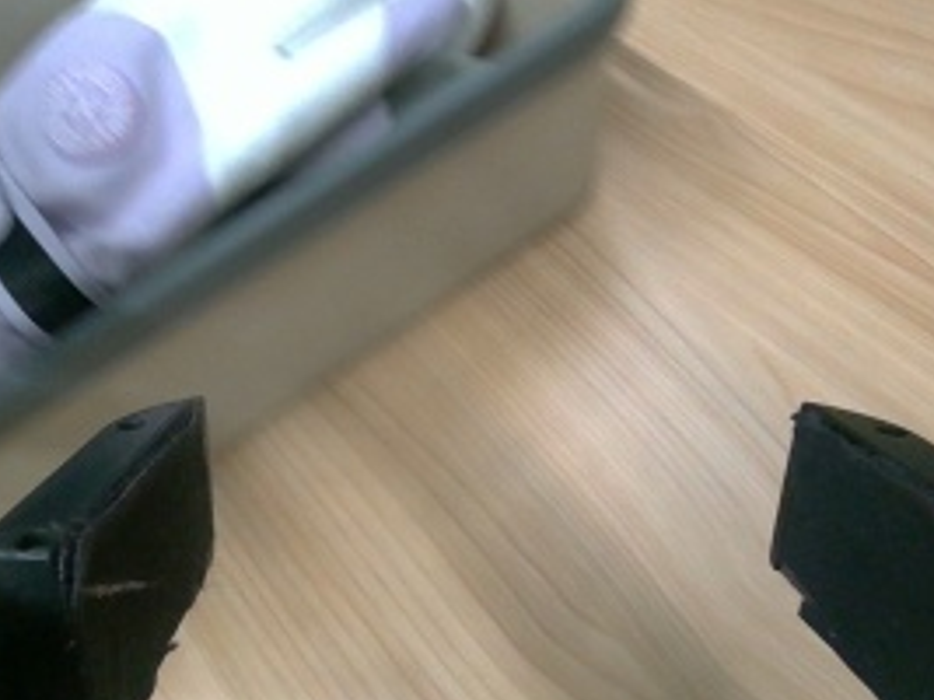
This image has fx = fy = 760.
The width of the round embossed badge is 2.7 cm.
As far as I can tell, the bin is 20.9 cm from the camera.
In this image, the depth of the round embossed badge is roughly 23.0 cm.
